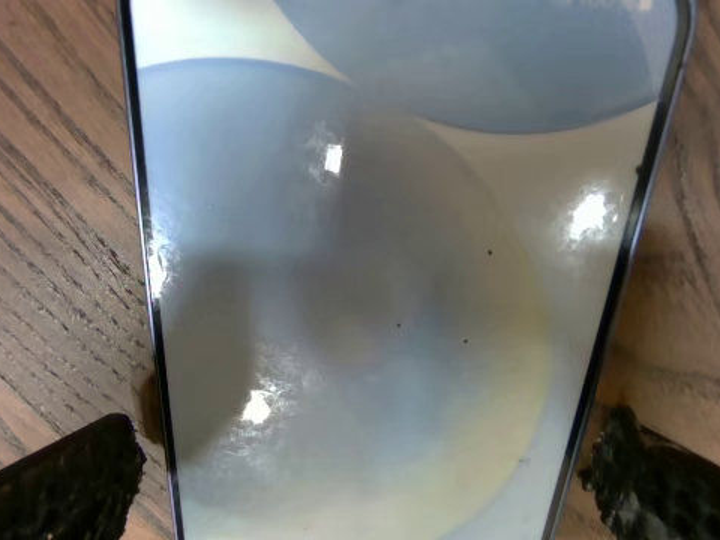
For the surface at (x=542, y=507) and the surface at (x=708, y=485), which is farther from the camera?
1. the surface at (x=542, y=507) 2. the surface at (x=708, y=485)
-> 1
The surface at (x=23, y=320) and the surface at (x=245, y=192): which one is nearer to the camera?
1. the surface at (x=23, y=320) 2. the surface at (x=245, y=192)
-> 2
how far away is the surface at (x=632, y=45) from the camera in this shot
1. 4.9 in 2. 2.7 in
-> 2
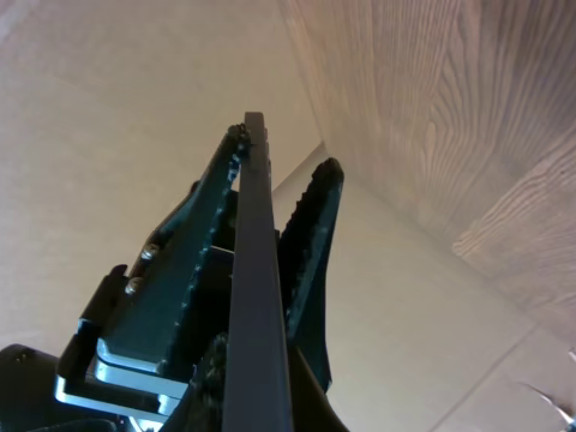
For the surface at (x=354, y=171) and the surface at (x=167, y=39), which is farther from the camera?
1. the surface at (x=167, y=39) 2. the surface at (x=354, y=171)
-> 2
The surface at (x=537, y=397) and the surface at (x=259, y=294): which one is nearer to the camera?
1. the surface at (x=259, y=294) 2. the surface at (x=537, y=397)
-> 1
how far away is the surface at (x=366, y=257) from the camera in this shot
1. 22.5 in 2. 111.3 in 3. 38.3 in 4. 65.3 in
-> 3
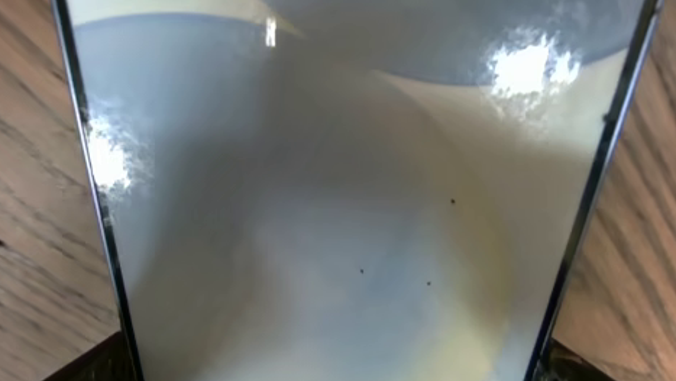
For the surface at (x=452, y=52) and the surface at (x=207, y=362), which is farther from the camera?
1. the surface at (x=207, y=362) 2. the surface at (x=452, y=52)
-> 1
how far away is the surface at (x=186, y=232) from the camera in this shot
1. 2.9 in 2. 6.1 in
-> 1
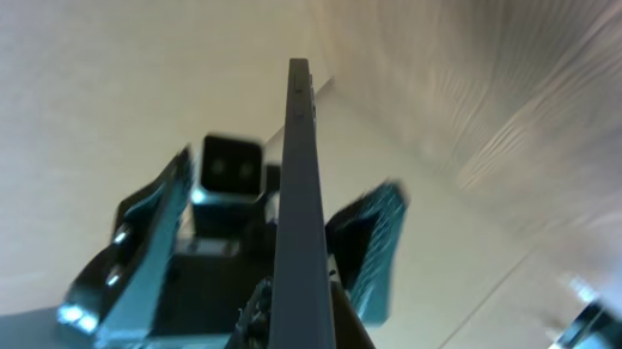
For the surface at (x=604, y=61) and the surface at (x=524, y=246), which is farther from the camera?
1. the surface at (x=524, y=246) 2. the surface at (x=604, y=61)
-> 1
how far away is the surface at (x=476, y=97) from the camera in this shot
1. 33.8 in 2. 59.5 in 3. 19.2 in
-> 3
